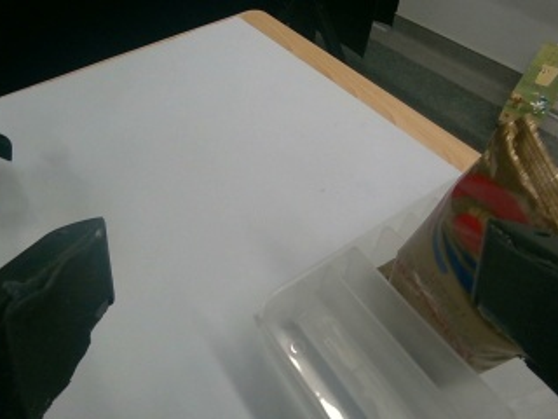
The distance from the camera to the brown snack bag seen at x=455, y=254 is 179mm.
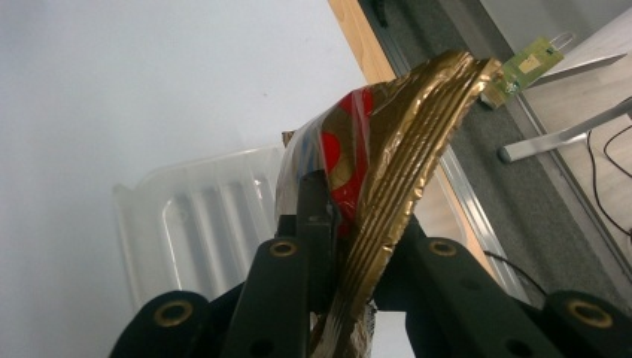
The distance from the camera to the spot at x=222, y=164 is 319mm.
